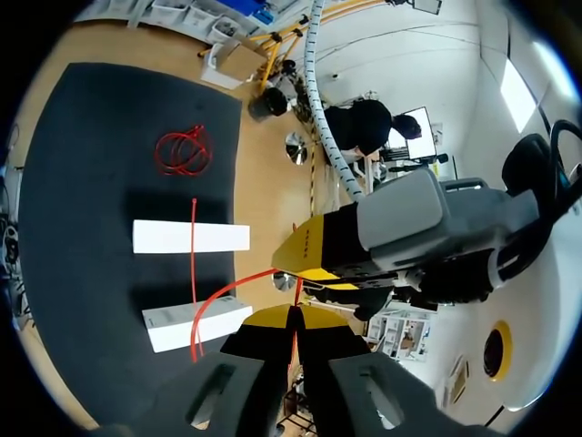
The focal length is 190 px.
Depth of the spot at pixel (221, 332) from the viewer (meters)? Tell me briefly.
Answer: Roughly 0.39 meters.
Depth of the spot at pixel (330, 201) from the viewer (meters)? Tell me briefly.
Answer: Roughly 2.60 meters.
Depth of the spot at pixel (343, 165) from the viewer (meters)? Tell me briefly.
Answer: Roughly 0.12 meters.
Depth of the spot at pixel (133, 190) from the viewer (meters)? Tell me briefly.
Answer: Roughly 0.33 meters.
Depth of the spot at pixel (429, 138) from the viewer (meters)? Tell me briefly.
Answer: Roughly 1.59 meters.
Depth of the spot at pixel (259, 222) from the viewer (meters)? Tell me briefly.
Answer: Roughly 1.63 meters.
